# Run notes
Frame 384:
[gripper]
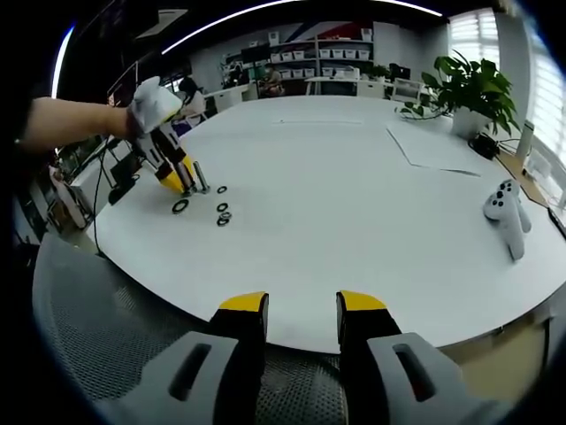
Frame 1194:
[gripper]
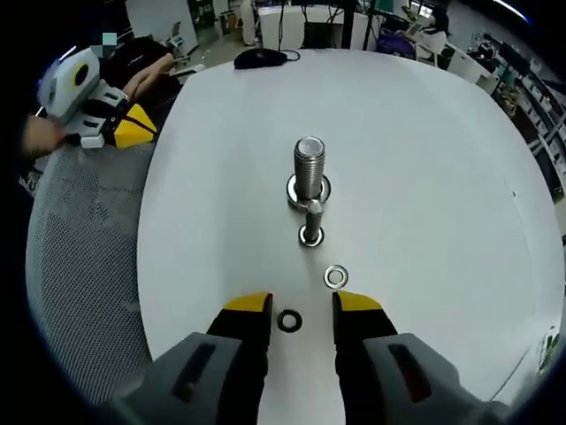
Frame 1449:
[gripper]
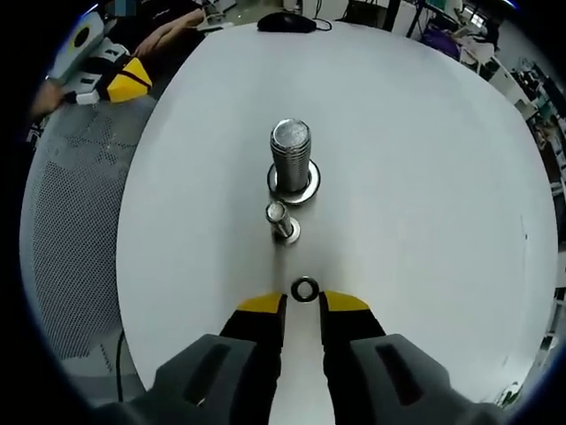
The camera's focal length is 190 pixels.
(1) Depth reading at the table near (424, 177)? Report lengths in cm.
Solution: About 14.5 centimeters
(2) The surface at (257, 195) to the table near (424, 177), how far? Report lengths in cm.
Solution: About 15.5 centimeters
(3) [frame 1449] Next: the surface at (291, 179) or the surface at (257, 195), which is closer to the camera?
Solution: The surface at (291, 179)
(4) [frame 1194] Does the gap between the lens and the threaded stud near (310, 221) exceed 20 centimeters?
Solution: No
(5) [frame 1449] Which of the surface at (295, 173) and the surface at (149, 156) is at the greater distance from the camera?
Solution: The surface at (149, 156)
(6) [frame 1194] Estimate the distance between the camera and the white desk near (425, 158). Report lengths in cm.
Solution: About 18.7 centimeters
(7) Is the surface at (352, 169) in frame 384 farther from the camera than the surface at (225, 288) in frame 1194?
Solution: Yes
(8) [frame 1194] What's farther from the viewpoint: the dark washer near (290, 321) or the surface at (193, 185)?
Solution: The surface at (193, 185)
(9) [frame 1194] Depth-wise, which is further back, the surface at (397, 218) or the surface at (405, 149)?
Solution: The surface at (405, 149)
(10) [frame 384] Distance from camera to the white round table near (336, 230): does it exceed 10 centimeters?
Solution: Yes
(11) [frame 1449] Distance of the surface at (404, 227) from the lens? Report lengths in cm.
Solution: About 13.4 centimeters
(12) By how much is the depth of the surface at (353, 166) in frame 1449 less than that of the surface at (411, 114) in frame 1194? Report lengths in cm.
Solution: 7.7 centimeters
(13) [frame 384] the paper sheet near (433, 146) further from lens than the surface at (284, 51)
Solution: No
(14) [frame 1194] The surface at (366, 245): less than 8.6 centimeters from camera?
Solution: No
